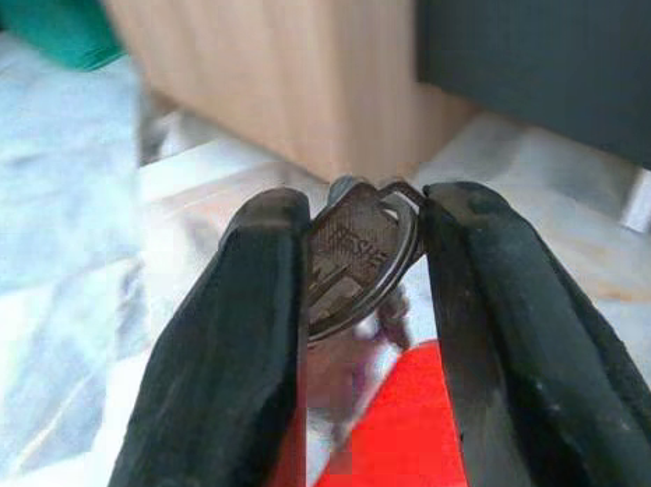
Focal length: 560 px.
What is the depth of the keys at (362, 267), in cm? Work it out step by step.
True size ≈ 2.6 cm
Edges: (360, 319), (367, 182)
Apparent size = sqrt((367 - 360)^2 + (319 - 182)^2) = 137 px
Depth = focal length * true size / apparent size = 560 * 2.6 / 137 = 10.6 cm
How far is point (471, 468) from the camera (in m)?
0.077
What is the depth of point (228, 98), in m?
0.955
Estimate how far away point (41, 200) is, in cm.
107.9
